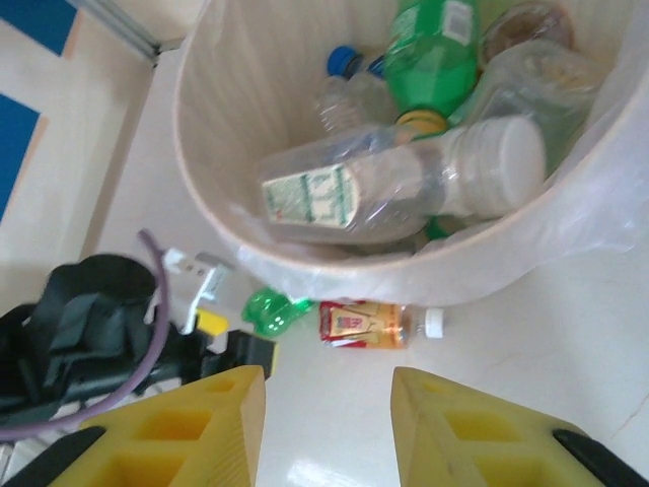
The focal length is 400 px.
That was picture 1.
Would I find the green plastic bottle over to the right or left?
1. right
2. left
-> 1
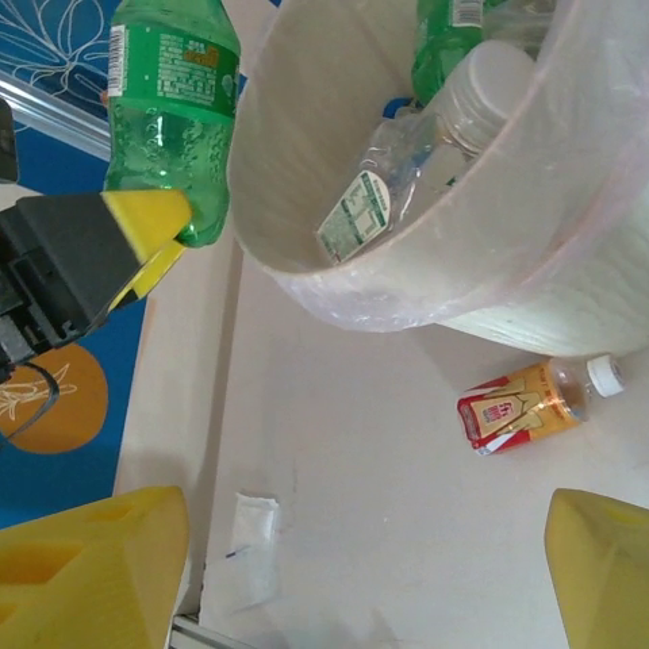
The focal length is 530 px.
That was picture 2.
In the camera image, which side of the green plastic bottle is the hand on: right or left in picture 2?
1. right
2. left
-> 1
